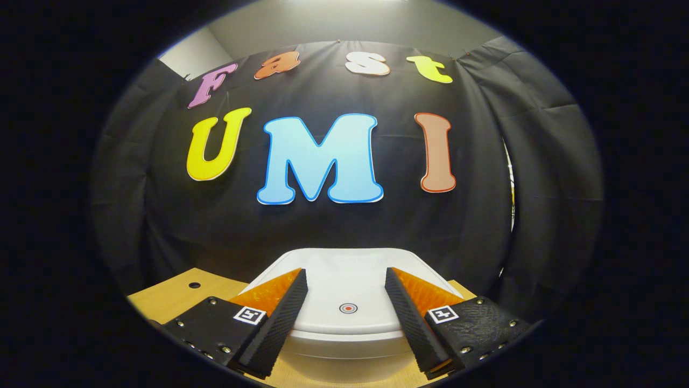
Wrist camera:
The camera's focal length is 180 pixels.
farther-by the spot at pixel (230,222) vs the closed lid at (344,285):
29.5 cm.
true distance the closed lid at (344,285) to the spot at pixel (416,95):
66.3 cm.
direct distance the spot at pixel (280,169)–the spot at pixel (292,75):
45.4 cm.
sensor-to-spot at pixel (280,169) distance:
44.1 cm.
